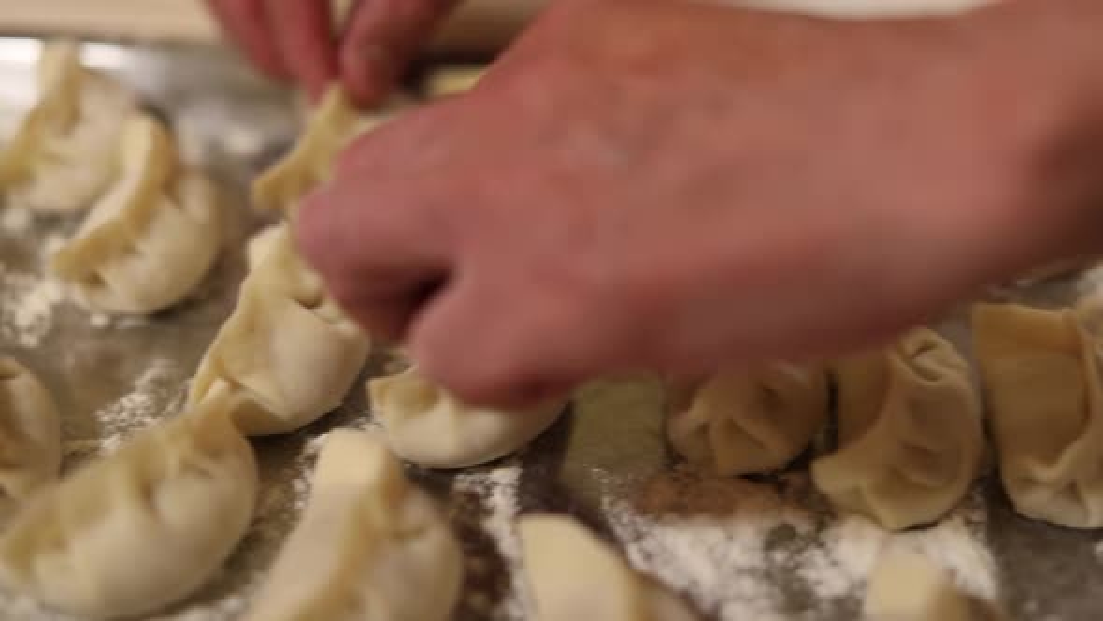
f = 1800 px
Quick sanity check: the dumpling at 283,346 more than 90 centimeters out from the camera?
no
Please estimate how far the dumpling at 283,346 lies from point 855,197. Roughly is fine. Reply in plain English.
Best guess: 22 centimeters.
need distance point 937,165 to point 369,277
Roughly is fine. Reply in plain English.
14 centimeters
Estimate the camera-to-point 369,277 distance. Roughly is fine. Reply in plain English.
Around 43 centimeters.
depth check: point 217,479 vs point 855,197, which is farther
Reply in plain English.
Point 217,479 is the more distant one.
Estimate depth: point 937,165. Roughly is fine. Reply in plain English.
39 centimeters or so.
